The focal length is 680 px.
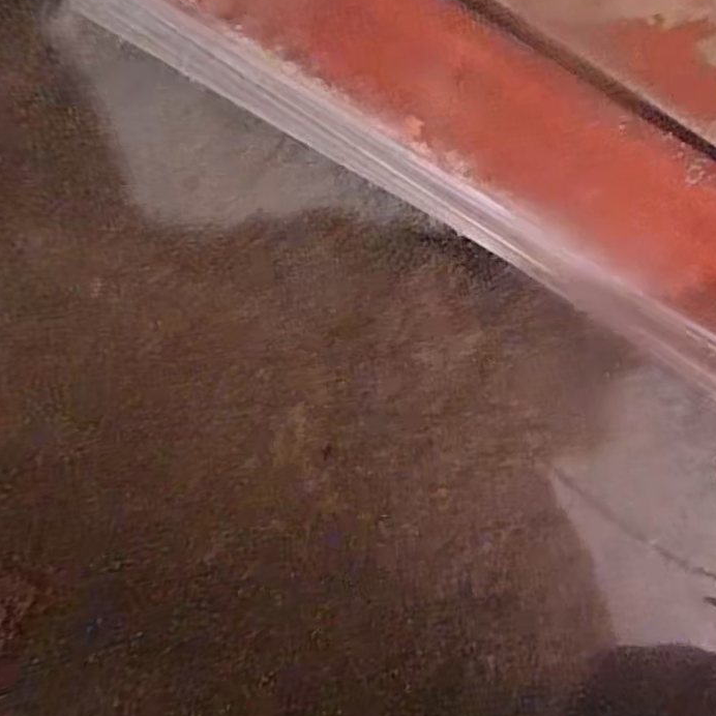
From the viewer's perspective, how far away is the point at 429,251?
608 mm

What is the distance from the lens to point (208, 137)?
2.073 ft

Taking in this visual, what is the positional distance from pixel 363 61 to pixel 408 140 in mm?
71

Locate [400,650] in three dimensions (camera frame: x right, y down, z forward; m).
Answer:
(0.044, 0.238, 0.587)

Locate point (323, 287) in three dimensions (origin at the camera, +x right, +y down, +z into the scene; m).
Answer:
(-0.024, -0.069, 0.625)

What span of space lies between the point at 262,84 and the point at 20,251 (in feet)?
0.87

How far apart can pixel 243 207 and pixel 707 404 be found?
1.475 ft

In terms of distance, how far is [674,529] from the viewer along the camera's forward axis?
55.2 cm

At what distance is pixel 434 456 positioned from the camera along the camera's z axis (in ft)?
1.96

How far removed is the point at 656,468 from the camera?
563 millimetres

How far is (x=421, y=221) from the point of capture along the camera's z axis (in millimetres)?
610

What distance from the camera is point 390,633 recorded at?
1.940 feet

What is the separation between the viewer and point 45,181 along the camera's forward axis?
651mm

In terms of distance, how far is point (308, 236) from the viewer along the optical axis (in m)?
0.63

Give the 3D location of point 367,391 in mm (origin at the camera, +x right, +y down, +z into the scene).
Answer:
(16, 25, 607)
